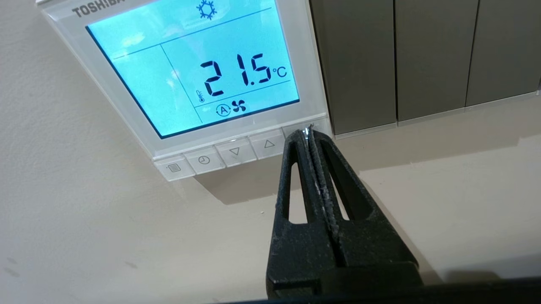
I'm trying to tell which is farther from the camera, the dark grey switch plates located at (x=427, y=59) or the surface at (x=371, y=158). -> surface at (x=371, y=158)
Of the buttons located at (x=234, y=150) and the control panel located at (x=310, y=63), which has the smaller depth? -> control panel
In this picture, how far from the camera is the surface at (x=357, y=73), in centimetres? -> 10.3
